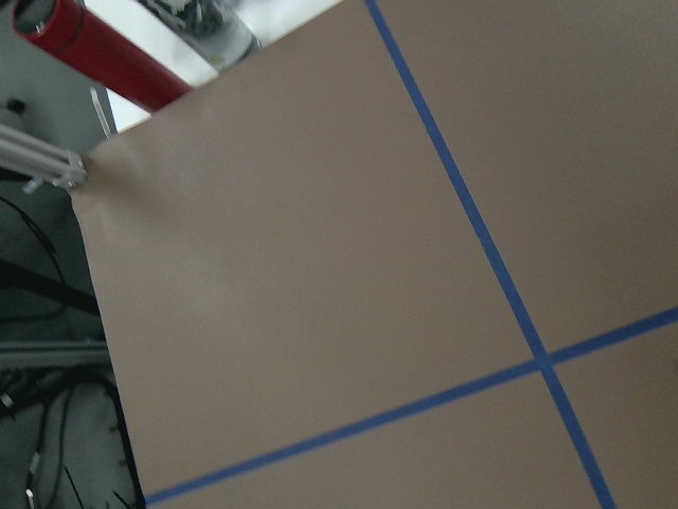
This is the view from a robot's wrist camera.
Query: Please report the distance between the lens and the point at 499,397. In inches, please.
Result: 16 inches
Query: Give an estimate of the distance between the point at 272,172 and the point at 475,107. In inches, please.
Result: 8 inches
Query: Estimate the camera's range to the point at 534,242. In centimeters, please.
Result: 40 centimeters
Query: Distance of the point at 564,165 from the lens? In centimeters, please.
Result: 40 centimeters
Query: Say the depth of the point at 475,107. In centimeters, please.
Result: 44 centimeters
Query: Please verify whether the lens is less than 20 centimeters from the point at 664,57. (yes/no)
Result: No
